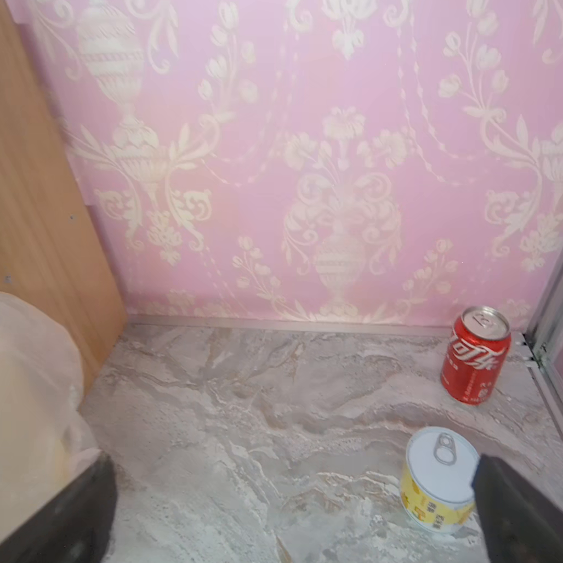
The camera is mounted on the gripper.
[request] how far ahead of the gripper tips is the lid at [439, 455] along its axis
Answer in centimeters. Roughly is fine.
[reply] 20 cm.
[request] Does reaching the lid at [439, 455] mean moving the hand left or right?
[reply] Right.
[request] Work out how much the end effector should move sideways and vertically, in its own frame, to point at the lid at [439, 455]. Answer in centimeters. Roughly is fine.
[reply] 15 cm right; 24 cm down.
